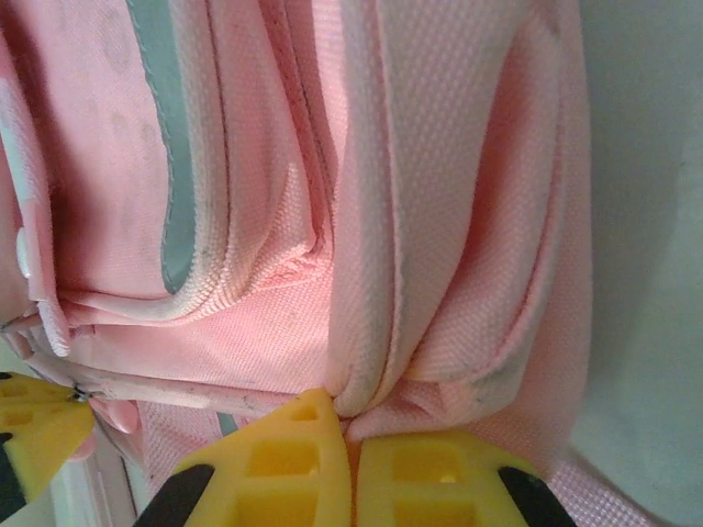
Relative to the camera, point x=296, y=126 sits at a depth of 8.8 cm.
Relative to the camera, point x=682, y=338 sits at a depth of 8.6 cm.
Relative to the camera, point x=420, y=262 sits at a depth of 7.1 cm.
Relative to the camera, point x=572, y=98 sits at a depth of 7.1 cm.
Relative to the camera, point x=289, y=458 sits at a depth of 7.2 cm.
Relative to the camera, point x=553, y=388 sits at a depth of 8.8 cm.
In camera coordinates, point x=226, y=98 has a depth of 8.1 cm.
